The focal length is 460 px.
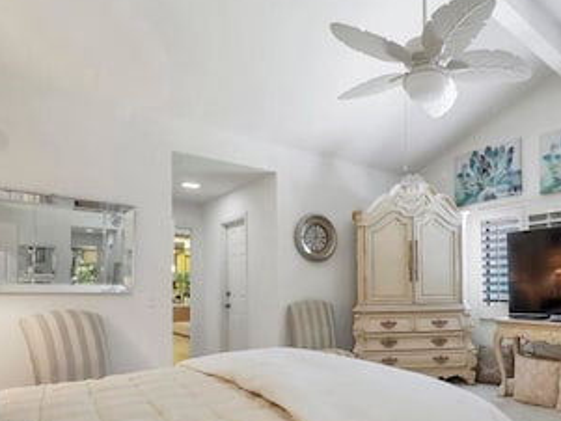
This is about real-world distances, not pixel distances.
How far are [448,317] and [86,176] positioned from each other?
10.6 feet

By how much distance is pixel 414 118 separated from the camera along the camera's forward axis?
4468 millimetres

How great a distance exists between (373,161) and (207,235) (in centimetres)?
241

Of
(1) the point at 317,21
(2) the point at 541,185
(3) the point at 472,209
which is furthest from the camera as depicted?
(3) the point at 472,209

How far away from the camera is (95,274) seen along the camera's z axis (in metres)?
3.60

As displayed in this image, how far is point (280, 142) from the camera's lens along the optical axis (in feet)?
15.1

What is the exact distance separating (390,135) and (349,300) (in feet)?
5.89

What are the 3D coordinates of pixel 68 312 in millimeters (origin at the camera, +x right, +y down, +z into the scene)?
(-1351, 712, 3365)

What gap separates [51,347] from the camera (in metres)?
3.11

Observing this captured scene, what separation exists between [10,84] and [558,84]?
4.26 meters

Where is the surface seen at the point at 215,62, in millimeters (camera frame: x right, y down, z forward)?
(-390, -1014, 3622)

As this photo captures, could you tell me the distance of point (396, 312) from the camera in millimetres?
4174

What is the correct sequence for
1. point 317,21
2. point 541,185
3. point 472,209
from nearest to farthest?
point 317,21
point 541,185
point 472,209

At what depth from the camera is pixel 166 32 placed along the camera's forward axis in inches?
133

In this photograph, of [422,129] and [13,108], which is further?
[422,129]

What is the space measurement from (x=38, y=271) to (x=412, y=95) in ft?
8.81

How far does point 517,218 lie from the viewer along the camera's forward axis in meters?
4.17

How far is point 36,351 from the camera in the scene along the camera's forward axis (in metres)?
3.09

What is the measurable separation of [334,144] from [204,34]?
1.72 meters

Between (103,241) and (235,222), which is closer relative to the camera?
(103,241)

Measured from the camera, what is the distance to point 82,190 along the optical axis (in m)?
3.63

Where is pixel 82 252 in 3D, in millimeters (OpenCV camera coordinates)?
(-1312, 334, 3580)
